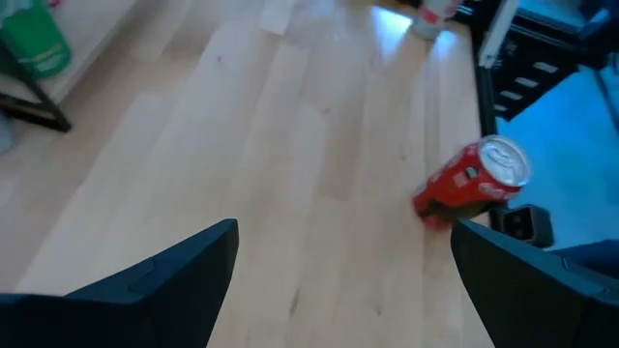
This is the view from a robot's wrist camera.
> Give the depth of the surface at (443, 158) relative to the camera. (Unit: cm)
43.5 cm
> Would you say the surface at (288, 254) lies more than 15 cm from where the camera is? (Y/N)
Y
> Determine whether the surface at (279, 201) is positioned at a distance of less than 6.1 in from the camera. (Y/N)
N
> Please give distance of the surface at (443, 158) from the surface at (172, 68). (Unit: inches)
15.0 in
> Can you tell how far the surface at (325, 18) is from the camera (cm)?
51.1 cm
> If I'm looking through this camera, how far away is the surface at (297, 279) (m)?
0.318 m
